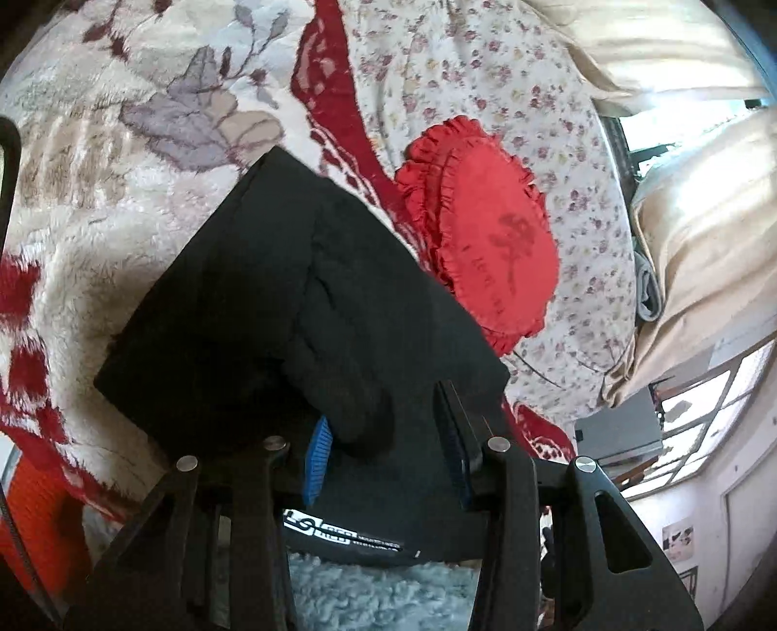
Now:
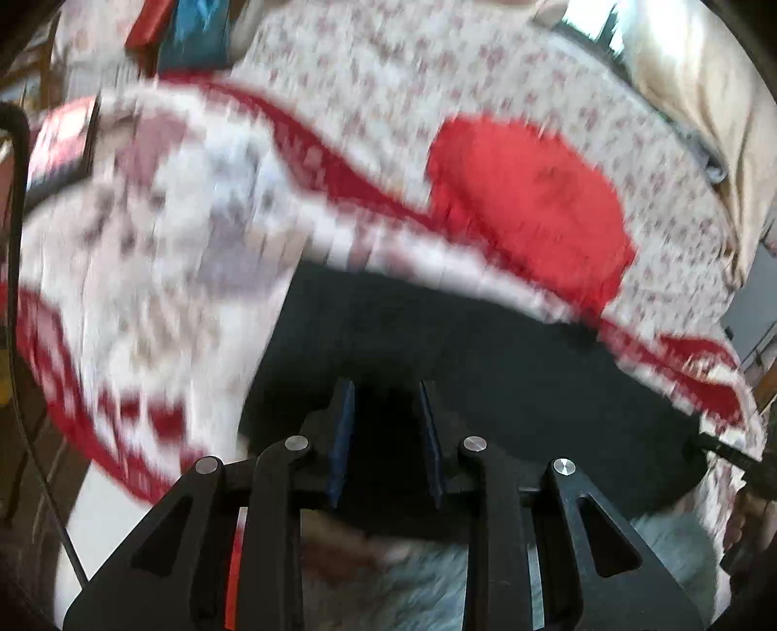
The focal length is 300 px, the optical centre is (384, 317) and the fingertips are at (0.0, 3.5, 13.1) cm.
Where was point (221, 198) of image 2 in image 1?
[217, 44]
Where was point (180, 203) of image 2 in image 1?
[178, 20]
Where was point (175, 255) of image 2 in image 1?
[130, 72]
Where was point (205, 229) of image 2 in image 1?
[179, 64]
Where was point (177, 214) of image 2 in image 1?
[166, 30]
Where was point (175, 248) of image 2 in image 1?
[136, 66]
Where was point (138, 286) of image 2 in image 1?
[73, 84]
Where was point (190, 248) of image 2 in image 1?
[149, 75]
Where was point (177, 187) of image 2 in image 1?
[192, 3]
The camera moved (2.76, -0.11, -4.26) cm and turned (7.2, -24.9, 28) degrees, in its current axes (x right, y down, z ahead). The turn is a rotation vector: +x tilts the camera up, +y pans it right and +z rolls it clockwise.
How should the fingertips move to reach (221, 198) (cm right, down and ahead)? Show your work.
In image 1: (217, 44)
Lens distortion: too large to triangulate
Depth ≈ 24.2 cm
Right of the camera ≈ -15.8 cm
Down from the camera ≈ -11.5 cm
Offset = (right, down, depth) - fingertips = (-15.8, -11.5, 24.2) - (0.0, 3.5, 13.1) = (-15.8, -15.0, 11.1) cm
Between the fingers? no
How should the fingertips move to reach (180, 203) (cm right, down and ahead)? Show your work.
In image 1: (178, 20)
Lens distortion: too large to triangulate
Depth ≈ 20.0 cm
Right of the camera ≈ -17.6 cm
Down from the camera ≈ -9.9 cm
Offset = (right, down, depth) - fingertips = (-17.6, -9.9, 20.0) - (0.0, 3.5, 13.1) = (-17.6, -13.4, 6.9) cm
Between the fingers? no
